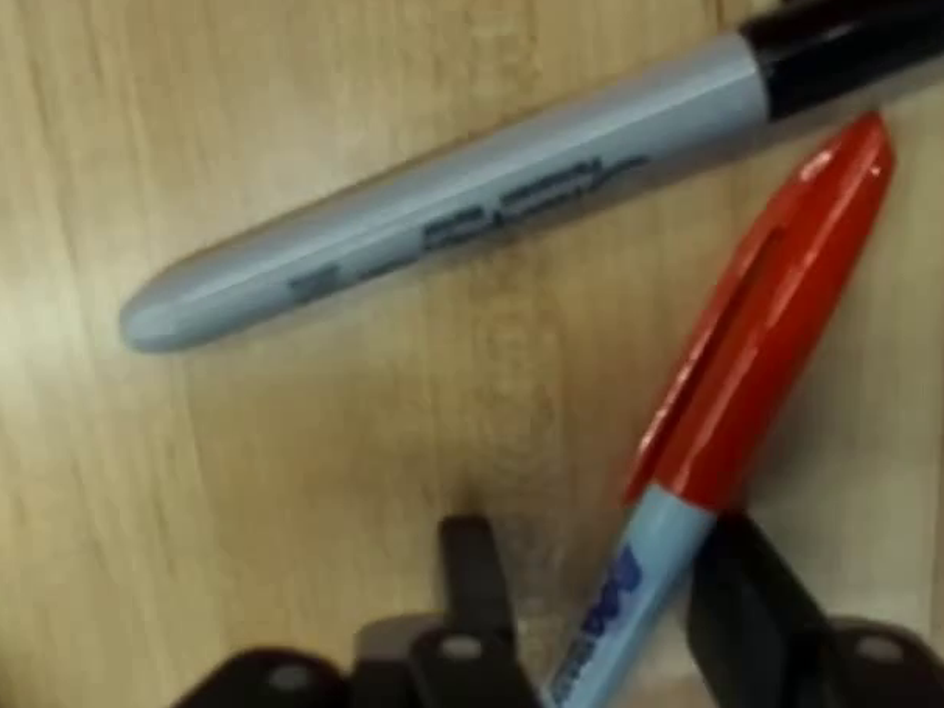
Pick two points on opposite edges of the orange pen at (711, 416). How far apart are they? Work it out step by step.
Actual size ≈ 1.4 cm
Edges: (667, 394), (762, 441)
Apparent size = √((762 − 667)² + (441 − 394)²) = 106 px
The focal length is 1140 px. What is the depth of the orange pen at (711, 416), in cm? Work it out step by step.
Depth = focal length × actual size / apparent size = 1140 × 1.4 / 106 = 15.1 cm
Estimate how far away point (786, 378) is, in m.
0.149
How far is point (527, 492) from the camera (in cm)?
16.3
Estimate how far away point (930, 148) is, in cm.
14.4
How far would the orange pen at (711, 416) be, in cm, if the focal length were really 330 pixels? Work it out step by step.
Depth = focal length × actual size / apparent size = 330 × 1.4 / 106 = 4.4 cm
